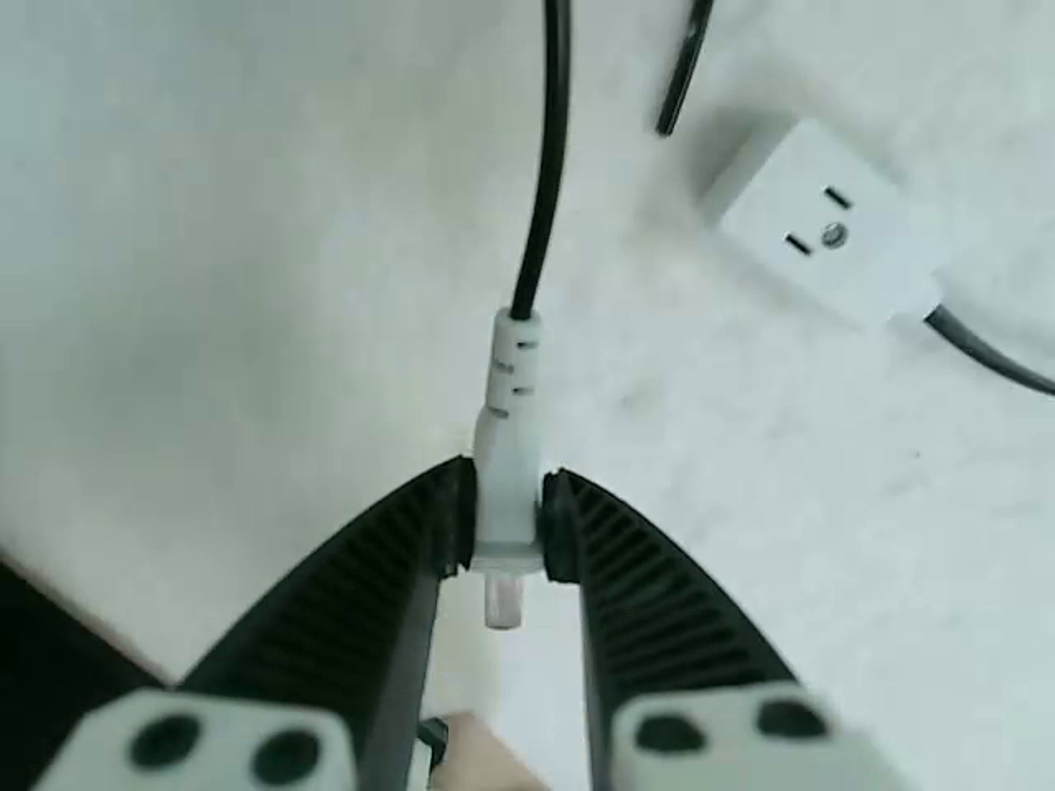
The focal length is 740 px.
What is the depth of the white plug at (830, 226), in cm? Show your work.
Real size ≈ 5.6 cm
Opposite edges: (737, 154), (934, 306)
Apparent size = √((934 - 737)² + (306 - 154)²) = 249 px
Depth = focal length × real size / apparent size = 740 × 5.6 / 249 = 16.6 cm
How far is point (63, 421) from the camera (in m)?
0.194
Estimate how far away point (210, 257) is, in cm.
18.1
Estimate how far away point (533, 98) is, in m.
0.169
